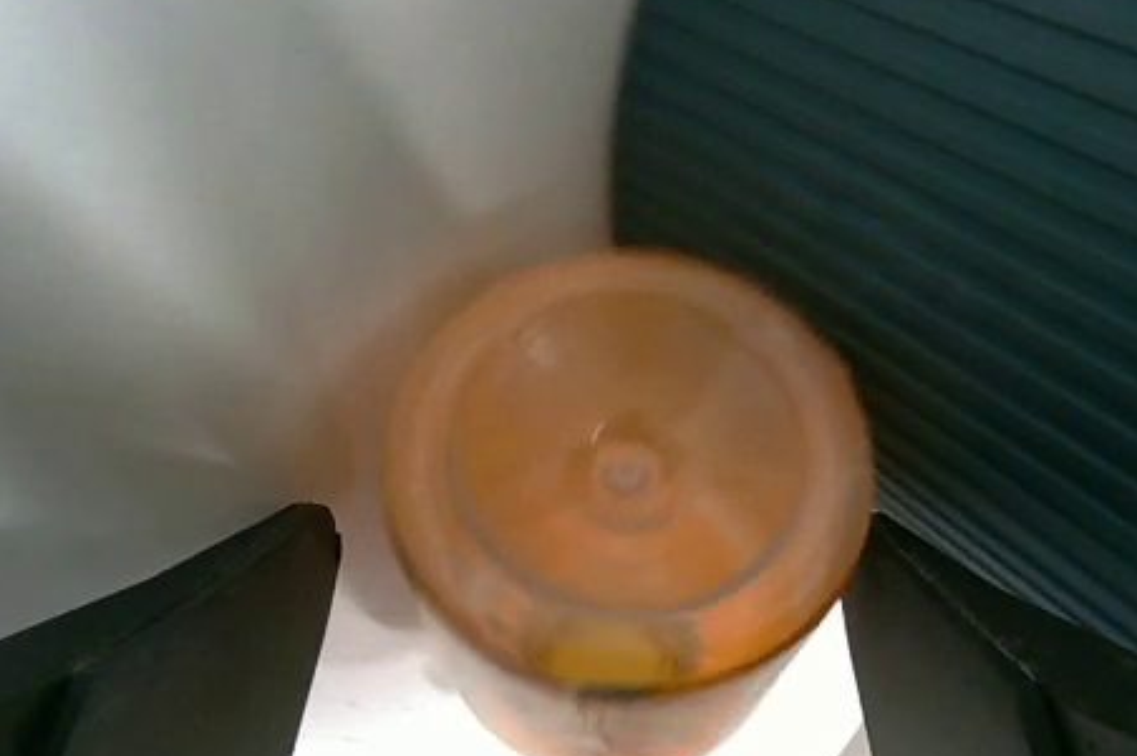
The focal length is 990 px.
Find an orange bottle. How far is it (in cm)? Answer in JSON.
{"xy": [629, 464], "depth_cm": 12.5}
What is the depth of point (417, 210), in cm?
13.6
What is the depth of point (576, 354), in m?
0.126
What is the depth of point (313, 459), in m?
0.147
